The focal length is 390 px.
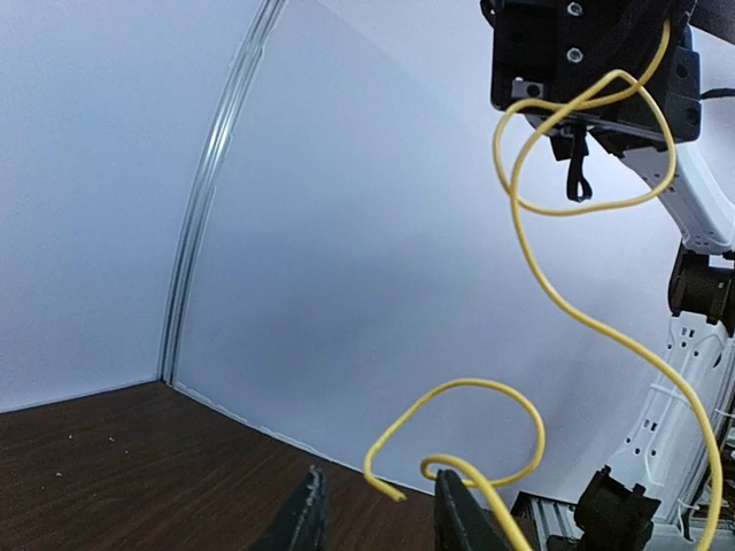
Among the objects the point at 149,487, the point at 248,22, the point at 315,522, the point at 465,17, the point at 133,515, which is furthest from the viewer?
the point at 248,22

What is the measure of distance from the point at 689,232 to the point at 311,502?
417mm

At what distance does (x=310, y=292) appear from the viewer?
0.64m

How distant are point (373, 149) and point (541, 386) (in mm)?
469

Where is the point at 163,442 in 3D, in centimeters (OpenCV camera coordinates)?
(-30.0, 21.7, 45.6)

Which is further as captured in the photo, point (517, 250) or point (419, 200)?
point (419, 200)

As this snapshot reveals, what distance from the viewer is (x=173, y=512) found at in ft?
1.07

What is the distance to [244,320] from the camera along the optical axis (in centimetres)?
67.3

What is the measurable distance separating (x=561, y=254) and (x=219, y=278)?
59.7 centimetres

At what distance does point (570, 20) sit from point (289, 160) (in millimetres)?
609

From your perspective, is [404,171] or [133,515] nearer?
[133,515]

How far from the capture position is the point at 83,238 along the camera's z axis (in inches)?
18.43

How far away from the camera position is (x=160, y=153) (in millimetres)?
575

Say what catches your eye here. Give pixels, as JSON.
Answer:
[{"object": "yellow cable", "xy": [573, 310]}]

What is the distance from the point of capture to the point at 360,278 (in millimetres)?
620

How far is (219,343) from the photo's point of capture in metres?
0.69

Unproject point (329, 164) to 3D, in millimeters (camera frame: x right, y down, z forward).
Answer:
(-84, -212, 641)

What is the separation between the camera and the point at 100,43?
0.38m
